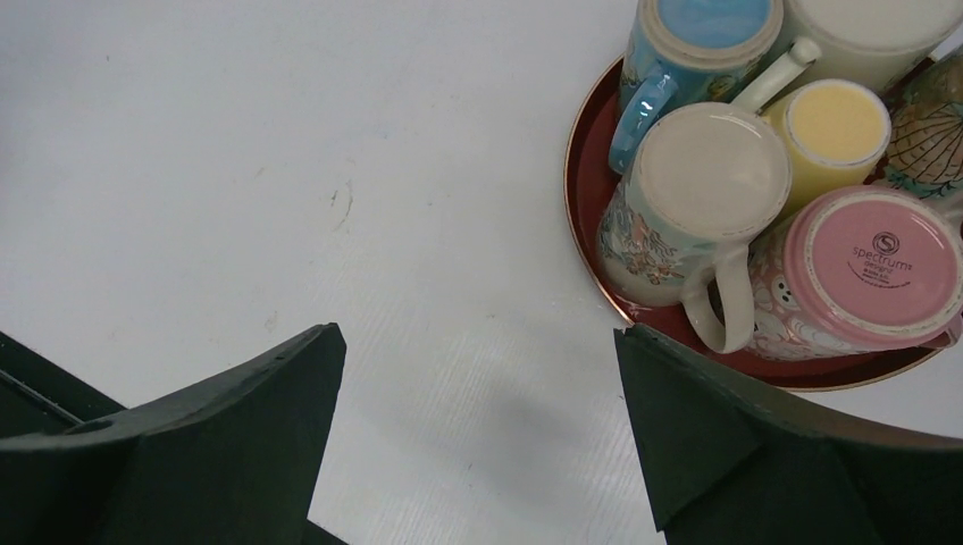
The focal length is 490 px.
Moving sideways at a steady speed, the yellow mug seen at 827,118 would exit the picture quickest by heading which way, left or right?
right
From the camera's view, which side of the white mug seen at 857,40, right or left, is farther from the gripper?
right
